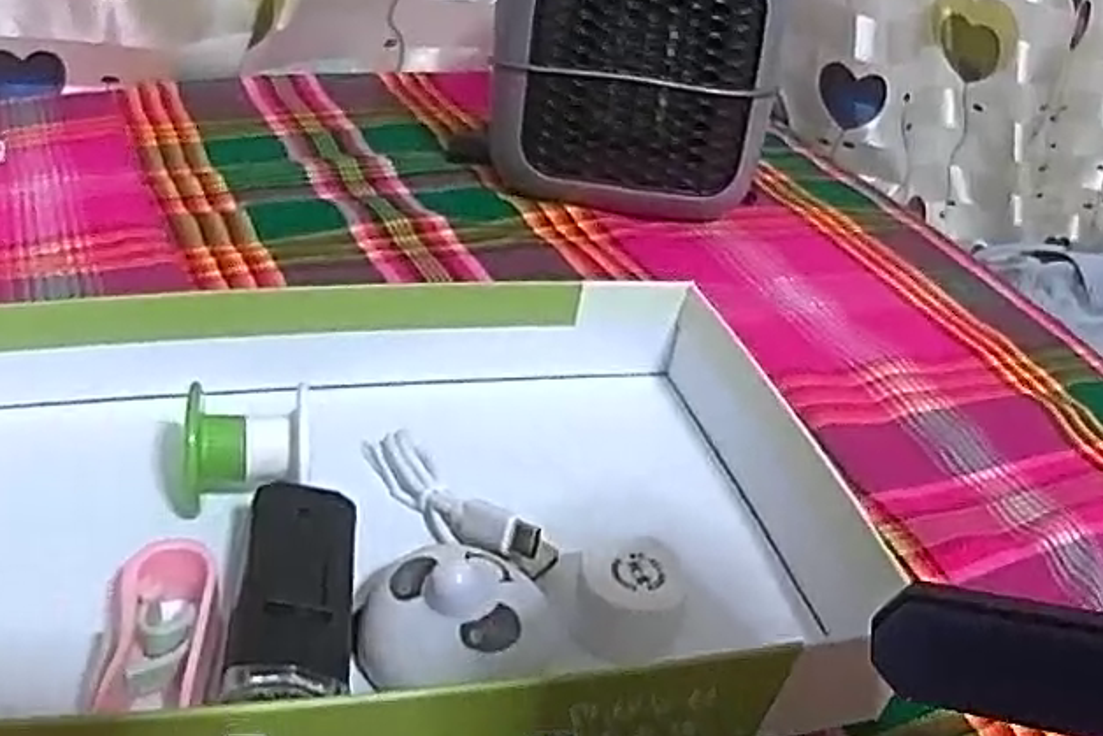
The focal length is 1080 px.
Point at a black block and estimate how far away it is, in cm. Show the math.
Pixel: (294, 592)
Edges: (236, 591), (353, 591)
Span in pixels = 353 - 236 = 117 px
True span ≈ 2.5 cm
Distance from the camera = focal length * true span / span in pixels = 1080 * 2.5 / 117 = 23.1 cm
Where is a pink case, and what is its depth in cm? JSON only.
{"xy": [153, 645], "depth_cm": 22.0}
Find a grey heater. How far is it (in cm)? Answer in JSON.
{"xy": [636, 65], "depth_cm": 40.1}
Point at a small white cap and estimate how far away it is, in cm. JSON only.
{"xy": [636, 592], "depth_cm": 24.0}
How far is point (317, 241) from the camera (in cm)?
40.4
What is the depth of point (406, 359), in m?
0.320
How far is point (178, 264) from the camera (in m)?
0.382
